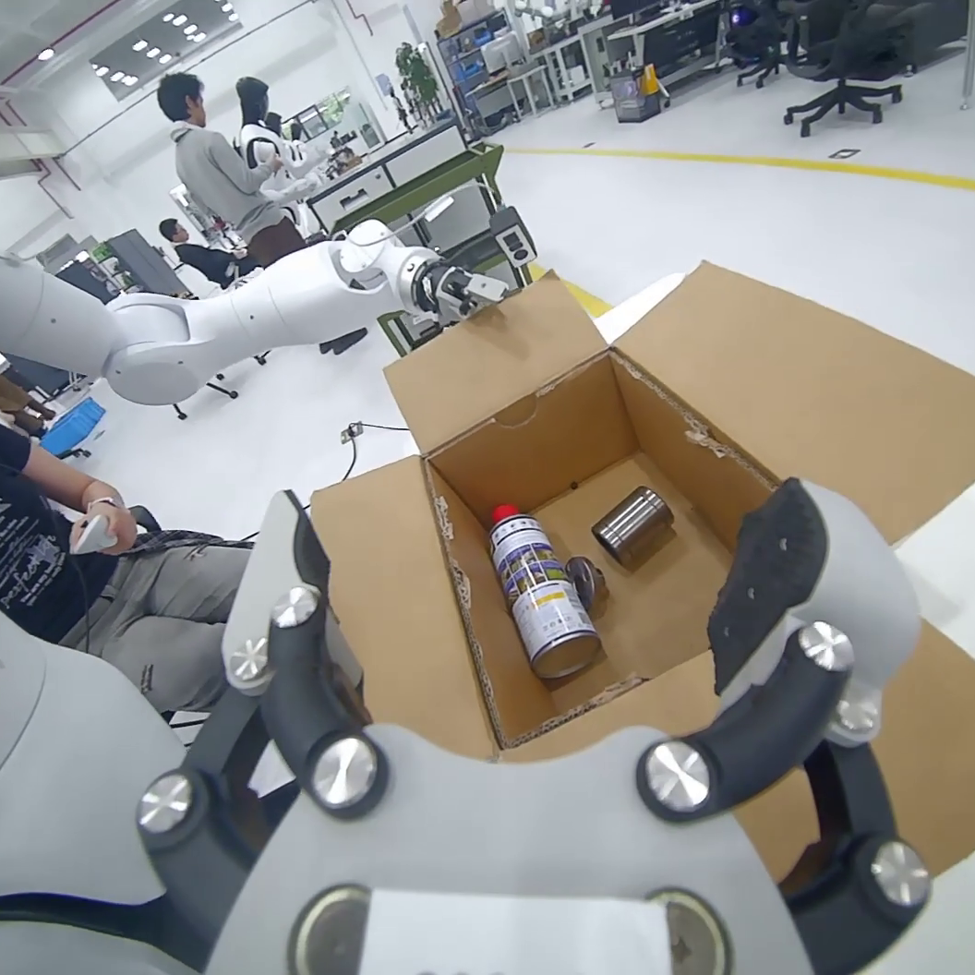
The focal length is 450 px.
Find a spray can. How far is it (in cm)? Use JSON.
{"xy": [559, 638], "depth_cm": 36.2}
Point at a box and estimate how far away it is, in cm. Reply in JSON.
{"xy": [740, 387], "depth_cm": 33.5}
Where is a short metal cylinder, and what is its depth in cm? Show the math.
Pixel: (638, 523)
Endpoints: (607, 552), (665, 503)
Size in pixels = sqrt((665 - 607)^2 + (552 - 503)^2) = 76 px
Real size ≈ 7.4 cm
Depth = focal length * real size / size in pixels = 450 * 7.4 / 76 = 43.8 cm
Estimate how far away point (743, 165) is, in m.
2.477
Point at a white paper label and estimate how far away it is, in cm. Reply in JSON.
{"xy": [416, 932], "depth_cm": 4.4}
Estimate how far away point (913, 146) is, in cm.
195.3
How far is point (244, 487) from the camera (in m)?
2.175
